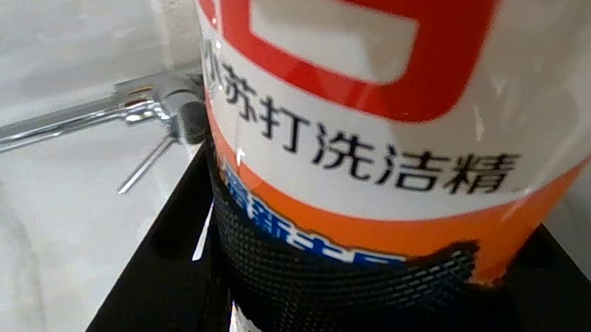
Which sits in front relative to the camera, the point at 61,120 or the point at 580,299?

the point at 580,299

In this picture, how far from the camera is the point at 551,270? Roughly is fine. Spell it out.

nine centimetres

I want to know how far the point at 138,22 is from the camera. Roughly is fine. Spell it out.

forty-eight centimetres

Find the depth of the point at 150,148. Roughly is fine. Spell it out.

fifty-six centimetres

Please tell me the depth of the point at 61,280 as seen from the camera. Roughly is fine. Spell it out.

fifty-nine centimetres

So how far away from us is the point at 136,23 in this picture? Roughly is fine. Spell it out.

forty-eight centimetres

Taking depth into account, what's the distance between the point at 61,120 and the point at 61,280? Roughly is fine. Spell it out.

twenty-nine centimetres

